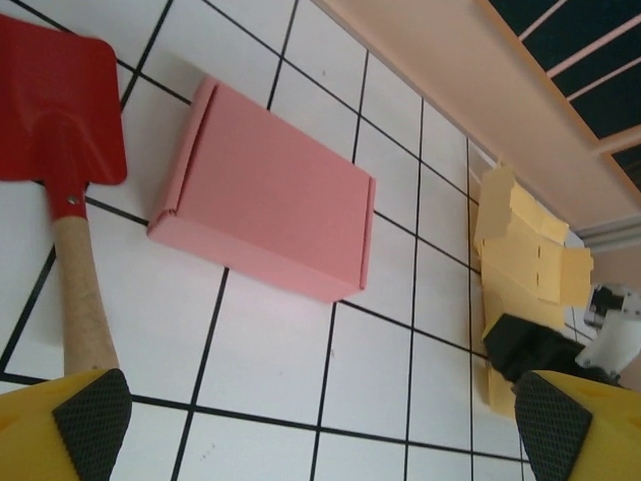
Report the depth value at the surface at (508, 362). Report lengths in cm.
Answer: approximately 37.6 cm
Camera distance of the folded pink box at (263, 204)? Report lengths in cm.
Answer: approximately 26.0 cm
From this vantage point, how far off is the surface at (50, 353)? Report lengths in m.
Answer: approximately 0.202 m
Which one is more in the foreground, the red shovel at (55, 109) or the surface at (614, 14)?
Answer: the red shovel at (55, 109)
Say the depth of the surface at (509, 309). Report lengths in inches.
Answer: approximately 20.3 in
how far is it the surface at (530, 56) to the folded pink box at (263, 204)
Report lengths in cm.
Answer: approximately 41.7 cm
